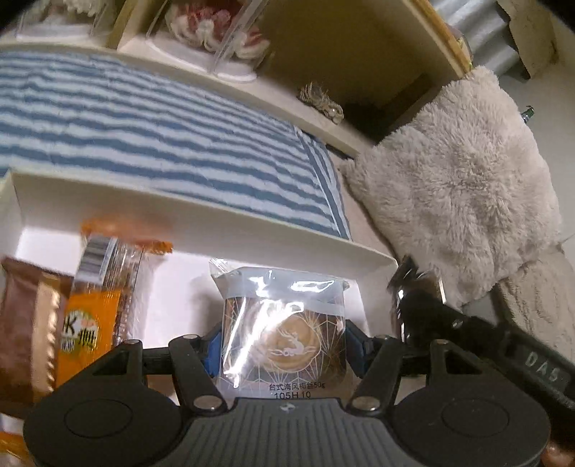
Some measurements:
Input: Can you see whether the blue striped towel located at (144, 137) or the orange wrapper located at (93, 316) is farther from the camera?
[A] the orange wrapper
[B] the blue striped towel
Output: B
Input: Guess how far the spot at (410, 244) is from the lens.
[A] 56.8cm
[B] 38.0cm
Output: B
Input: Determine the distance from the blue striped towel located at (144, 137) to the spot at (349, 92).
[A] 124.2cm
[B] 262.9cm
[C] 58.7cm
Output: C
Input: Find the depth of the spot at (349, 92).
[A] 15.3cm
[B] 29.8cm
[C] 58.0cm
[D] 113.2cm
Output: C
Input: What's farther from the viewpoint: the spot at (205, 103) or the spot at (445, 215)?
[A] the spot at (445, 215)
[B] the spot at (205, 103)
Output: A
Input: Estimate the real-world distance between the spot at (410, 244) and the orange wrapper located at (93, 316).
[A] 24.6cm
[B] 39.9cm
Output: B
